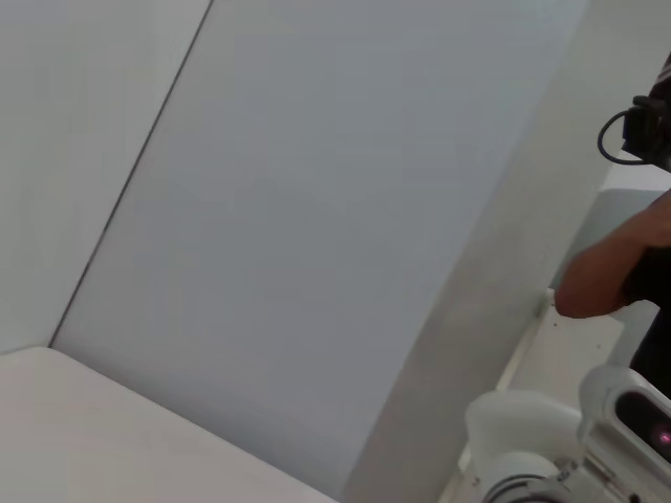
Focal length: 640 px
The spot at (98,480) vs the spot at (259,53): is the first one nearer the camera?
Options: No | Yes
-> Yes
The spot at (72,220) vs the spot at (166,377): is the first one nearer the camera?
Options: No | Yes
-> Yes
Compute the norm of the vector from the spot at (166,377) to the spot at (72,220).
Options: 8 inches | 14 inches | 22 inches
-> 8 inches
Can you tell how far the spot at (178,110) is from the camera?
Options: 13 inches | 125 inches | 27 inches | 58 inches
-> 27 inches
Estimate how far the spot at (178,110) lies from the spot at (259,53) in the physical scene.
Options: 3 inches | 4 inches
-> 4 inches
